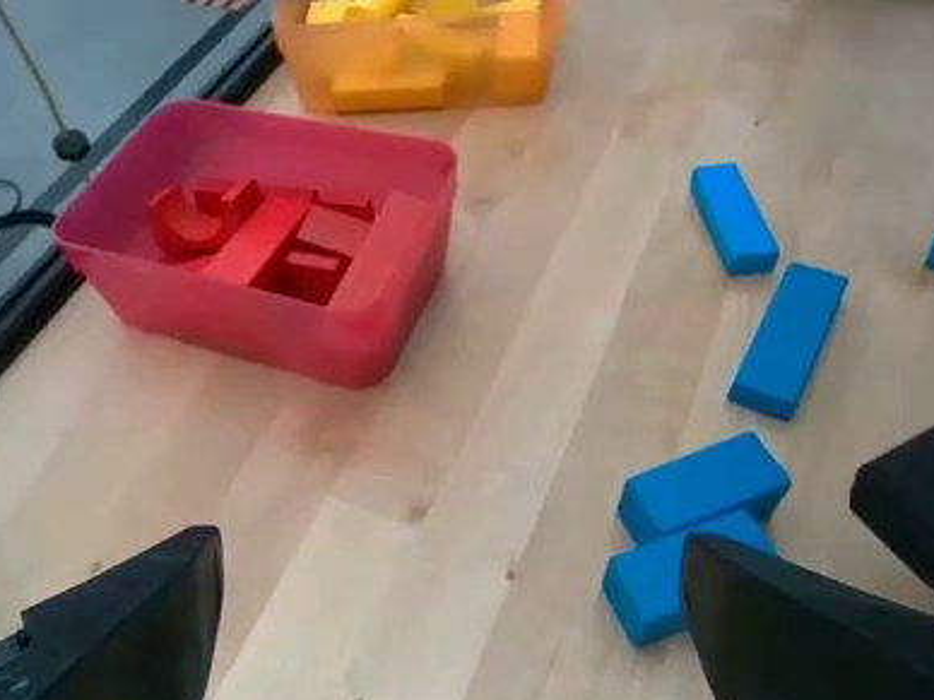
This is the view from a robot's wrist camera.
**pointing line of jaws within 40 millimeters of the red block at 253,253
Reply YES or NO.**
NO

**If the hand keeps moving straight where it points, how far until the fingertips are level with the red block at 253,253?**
around 319 millimeters

